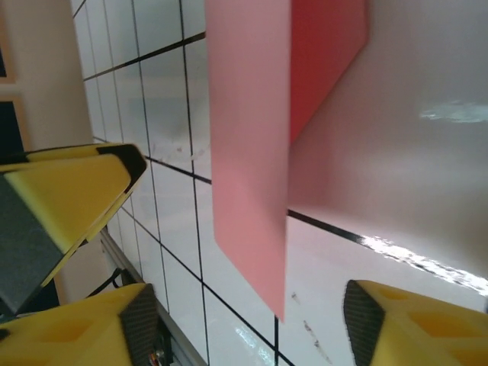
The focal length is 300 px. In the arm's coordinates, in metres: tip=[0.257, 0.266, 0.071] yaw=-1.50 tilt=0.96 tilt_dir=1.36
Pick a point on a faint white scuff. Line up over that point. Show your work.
Faint white scuff: at (456, 110)
Going straight down, the gripper lands at: (365, 246)
Offset right in the picture: about 0.028 m
Offset up in the picture: about 0.055 m
Picture right, in the arm's axes = (cos(yaw), sin(yaw)) = (cos(-1.50), sin(-1.50)) = (0.071, -0.997)
Picture up, in the arm's axes = (-sin(yaw), cos(yaw)) = (0.997, 0.071)
Move = offset right * picture right + offset up * picture up = 0.028 * (0.071, -0.997) + 0.055 * (0.997, 0.071) = (0.057, -0.024) m
Goal = tip + move = (0.257, 0.266) + (0.057, -0.024) = (0.314, 0.242) m
Distance to move = sqrt(0.057^2 + (-0.024)^2) = 0.062 m
Lined up before moving (within 0.02 m)? 0.062 >= 0.02, so no
